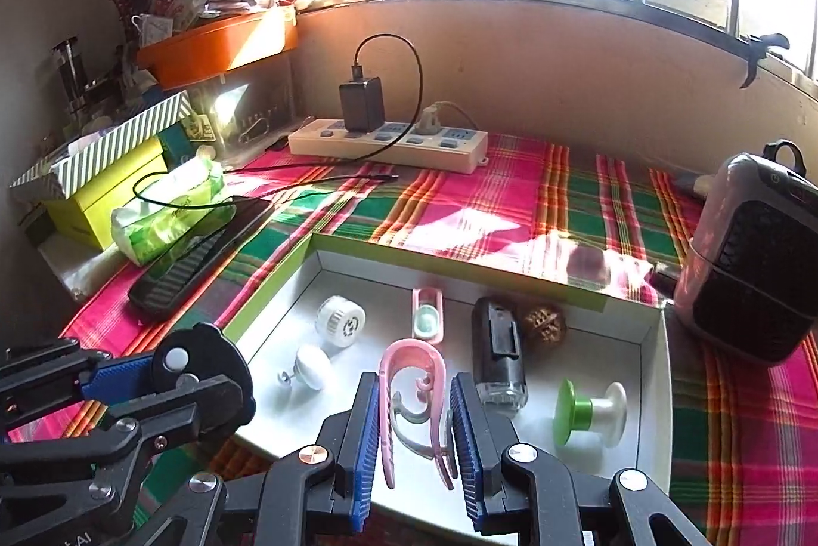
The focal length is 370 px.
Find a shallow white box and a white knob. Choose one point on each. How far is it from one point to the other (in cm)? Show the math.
Shallow white box: at (657, 362), depth ≈ 17.0 cm
White knob: at (310, 365), depth ≈ 18.7 cm
Gap across the image ≈ 19.1 cm
Depth gap = 18.7 − 17.0 = 1.7 cm
Total distance = √(gap across the image² + depth gap²) = √(19.1² + 1.7²) = 19.2 cm
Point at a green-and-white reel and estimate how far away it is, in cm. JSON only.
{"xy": [588, 414], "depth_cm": 15.3}
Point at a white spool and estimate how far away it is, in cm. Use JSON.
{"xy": [343, 316], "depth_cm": 20.6}
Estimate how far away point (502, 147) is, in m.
0.428
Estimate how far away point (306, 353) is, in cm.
19.0
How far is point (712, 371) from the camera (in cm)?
18.3
